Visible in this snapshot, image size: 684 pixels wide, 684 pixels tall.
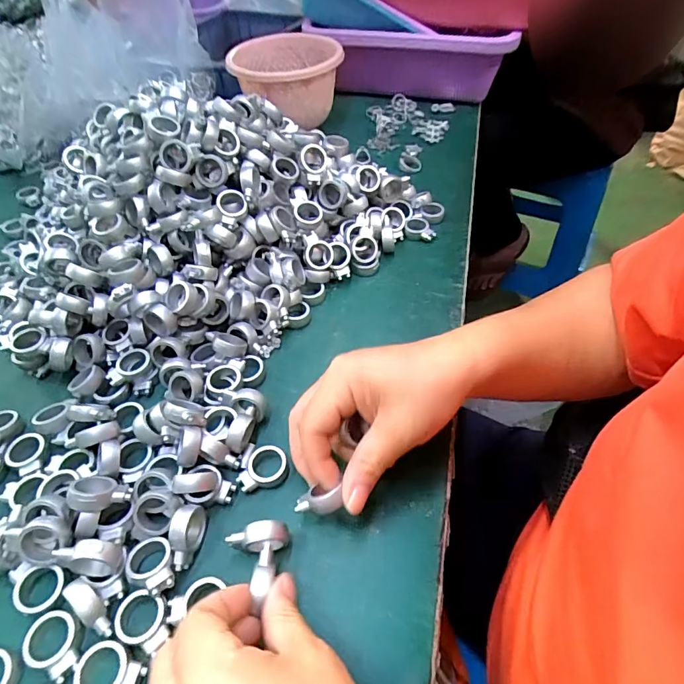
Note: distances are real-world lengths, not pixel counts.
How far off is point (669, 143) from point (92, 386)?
1.93 metres

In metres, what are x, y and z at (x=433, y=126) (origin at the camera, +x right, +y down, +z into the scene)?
(0.121, -0.285, 0.584)

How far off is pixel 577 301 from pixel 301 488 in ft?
0.75

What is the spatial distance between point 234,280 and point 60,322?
0.14 meters

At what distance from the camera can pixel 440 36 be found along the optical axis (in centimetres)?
54.7

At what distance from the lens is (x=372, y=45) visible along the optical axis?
583mm

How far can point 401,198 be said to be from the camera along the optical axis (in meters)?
0.46

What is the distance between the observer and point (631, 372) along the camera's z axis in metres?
0.29

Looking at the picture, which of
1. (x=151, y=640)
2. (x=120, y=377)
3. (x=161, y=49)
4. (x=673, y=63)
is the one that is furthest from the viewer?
(x=673, y=63)

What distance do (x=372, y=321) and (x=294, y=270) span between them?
0.270 ft

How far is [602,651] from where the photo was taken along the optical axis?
0.20 m

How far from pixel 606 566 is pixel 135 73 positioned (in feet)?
2.25

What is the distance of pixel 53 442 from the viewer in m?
0.31

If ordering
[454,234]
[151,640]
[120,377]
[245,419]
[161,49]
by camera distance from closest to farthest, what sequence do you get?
[151,640] < [245,419] < [120,377] < [454,234] < [161,49]

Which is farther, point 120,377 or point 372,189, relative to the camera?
point 372,189

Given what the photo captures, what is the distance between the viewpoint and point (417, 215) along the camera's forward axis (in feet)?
1.52

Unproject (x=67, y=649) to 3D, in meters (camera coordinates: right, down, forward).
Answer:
(-0.143, 0.160, 0.229)

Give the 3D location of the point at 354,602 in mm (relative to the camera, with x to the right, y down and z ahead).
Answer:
(7, 144, 244)

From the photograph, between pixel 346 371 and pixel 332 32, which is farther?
pixel 332 32

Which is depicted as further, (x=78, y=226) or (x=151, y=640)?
(x=78, y=226)

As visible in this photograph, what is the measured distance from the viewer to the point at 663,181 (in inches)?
61.64

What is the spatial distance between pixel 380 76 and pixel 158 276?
472 mm

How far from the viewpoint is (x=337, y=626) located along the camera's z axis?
237 mm
